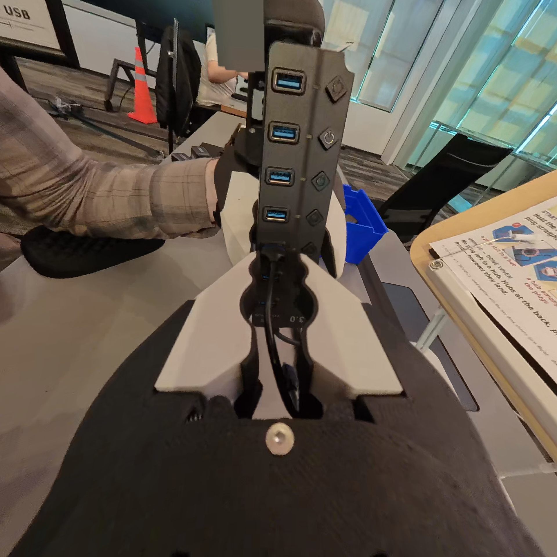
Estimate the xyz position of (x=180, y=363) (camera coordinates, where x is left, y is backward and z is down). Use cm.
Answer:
(2.9, -6.9, 2.5)

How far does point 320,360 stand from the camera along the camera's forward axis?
7.1 centimetres

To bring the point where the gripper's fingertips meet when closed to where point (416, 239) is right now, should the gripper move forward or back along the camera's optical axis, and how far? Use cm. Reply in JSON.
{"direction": "forward", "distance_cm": 15.4}

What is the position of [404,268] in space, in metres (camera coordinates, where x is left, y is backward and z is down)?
(-0.314, -0.584, -0.025)

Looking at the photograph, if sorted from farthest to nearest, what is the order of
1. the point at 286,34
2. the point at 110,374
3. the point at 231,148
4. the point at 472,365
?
the point at 472,365
the point at 110,374
the point at 231,148
the point at 286,34

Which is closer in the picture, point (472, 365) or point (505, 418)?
point (505, 418)

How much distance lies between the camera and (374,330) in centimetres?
8.2

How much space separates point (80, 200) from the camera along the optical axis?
323 millimetres

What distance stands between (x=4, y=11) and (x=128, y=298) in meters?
0.563

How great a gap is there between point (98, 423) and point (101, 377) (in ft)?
0.863

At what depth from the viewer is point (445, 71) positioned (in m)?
3.745

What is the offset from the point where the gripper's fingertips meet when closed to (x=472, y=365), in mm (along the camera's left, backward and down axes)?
(-335, -252, 166)

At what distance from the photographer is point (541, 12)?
345.5cm

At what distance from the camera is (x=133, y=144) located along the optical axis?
8.155 ft

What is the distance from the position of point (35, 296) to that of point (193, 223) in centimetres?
22.2

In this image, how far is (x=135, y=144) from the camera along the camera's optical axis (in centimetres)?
249.3

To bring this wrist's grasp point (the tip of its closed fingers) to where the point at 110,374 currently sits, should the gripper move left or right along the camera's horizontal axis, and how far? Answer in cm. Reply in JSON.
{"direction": "left", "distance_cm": 18.8}

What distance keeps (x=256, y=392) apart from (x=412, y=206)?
1.309m

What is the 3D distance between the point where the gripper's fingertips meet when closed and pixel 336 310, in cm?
7.1

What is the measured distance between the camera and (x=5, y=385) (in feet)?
0.760

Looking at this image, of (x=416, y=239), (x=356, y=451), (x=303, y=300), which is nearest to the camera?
(x=356, y=451)

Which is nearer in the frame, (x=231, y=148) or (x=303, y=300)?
(x=303, y=300)

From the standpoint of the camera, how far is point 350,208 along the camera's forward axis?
642 mm

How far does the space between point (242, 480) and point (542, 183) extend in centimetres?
40.3

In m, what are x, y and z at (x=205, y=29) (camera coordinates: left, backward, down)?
(0.843, -2.711, -2.889)

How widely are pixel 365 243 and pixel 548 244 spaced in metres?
0.279
